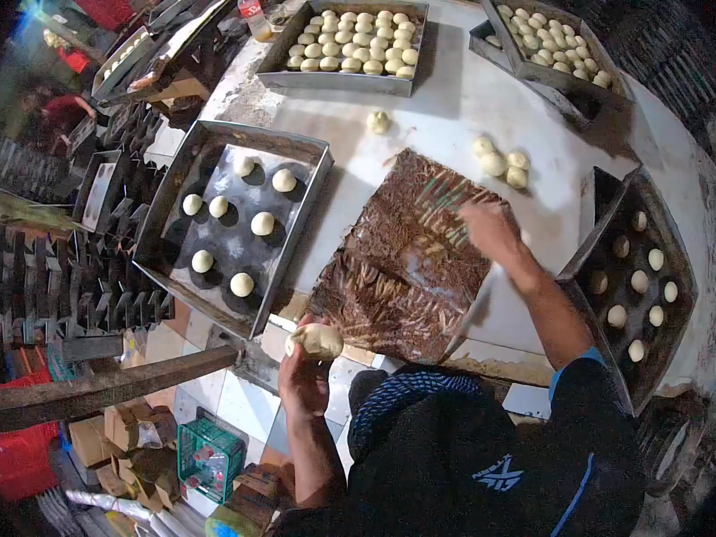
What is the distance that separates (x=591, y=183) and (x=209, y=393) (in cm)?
213.8

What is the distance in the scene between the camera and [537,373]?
0.48m

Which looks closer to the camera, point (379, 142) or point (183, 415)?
point (379, 142)

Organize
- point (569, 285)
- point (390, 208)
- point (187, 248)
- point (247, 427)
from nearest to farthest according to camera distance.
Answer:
point (569, 285), point (390, 208), point (187, 248), point (247, 427)

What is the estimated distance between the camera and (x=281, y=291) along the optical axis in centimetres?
54.2

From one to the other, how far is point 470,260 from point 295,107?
547 mm

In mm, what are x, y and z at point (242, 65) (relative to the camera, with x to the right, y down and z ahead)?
(-362, -643, 636)

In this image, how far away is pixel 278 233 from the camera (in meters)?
0.56

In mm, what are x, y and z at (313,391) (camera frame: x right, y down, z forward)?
(-64, 177, 363)

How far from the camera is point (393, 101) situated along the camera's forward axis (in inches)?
22.06

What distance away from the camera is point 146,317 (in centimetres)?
135.8

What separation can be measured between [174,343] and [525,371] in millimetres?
1994

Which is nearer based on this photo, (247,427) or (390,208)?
(390,208)

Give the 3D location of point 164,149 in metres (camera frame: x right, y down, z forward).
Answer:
(-1.768, -1.087, 1.878)

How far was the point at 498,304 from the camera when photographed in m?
0.50

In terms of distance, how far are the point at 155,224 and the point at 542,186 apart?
37.40 inches

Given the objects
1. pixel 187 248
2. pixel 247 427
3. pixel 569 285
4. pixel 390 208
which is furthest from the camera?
pixel 247 427

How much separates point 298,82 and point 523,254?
650 mm

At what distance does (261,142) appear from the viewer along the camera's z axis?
1.897 ft

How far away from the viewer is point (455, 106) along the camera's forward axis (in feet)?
1.84

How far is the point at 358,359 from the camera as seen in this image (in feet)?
4.94

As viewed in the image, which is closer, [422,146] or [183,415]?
[422,146]

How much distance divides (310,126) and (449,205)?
36.7 centimetres
